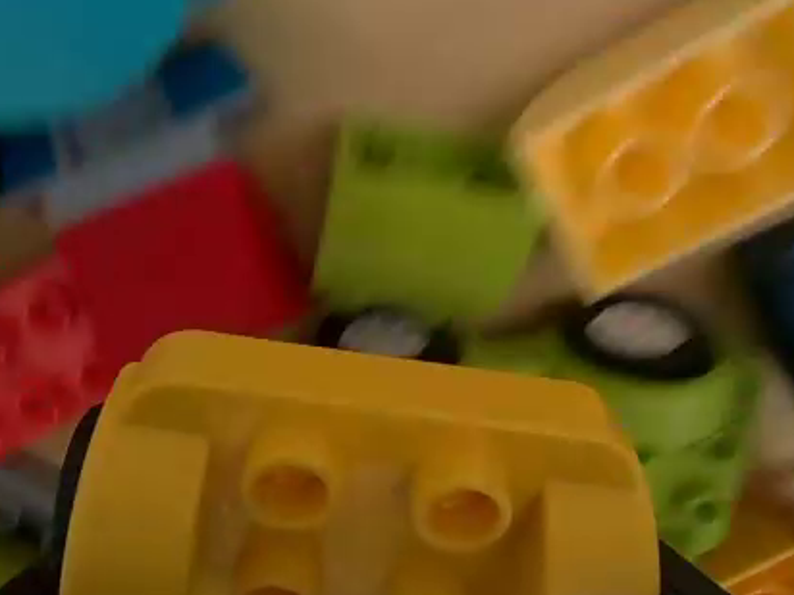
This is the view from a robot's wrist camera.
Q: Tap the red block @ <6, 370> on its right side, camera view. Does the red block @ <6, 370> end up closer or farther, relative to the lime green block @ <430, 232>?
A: farther
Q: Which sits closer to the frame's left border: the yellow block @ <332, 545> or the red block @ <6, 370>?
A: the red block
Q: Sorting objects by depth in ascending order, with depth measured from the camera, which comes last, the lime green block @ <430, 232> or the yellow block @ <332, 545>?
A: the lime green block
